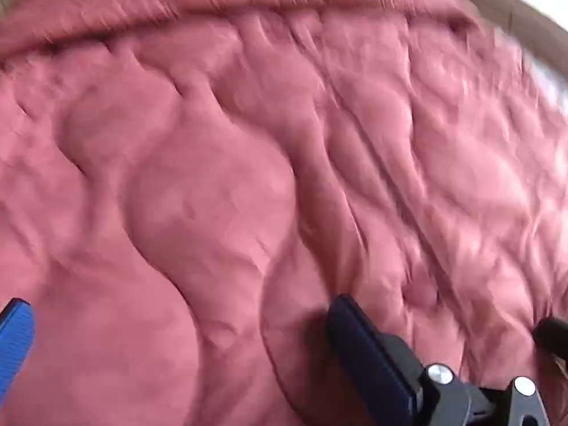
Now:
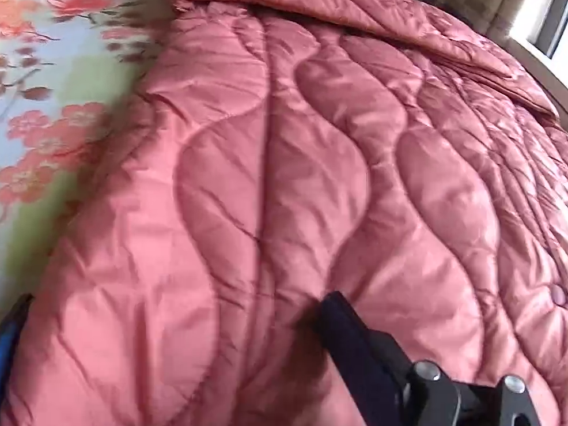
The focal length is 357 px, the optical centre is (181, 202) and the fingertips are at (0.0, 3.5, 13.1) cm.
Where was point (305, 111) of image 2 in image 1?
[37, 160]
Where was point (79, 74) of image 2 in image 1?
out of view
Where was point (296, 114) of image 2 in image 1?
[28, 170]
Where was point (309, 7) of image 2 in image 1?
[99, 24]
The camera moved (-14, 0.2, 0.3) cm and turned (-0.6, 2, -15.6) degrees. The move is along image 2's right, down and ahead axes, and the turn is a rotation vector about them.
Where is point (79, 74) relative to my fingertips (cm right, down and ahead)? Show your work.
Same point in image 1: out of view, so can't triangulate
Estimated depth: about 22.3 cm
Right of the camera: about -6.8 cm
Down from the camera: about -8.6 cm
Offset = (right, down, depth) - fingertips = (-6.8, -8.6, 22.3) - (0.0, 3.5, 13.1) = (-6.8, -12.1, 9.2) cm
Between the fingers? no
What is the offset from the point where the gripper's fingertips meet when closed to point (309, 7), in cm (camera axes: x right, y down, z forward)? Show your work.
Same point in image 1: (99, 24)
Lens distortion: too large to triangulate
Estimated depth: about 25.0 cm
Right of the camera: about 10.6 cm
Down from the camera: about -16.1 cm
Offset = (right, down, depth) - fingertips = (10.6, -16.1, 25.0) - (0.0, 3.5, 13.1) = (10.6, -19.6, 11.9) cm
Between the fingers? no
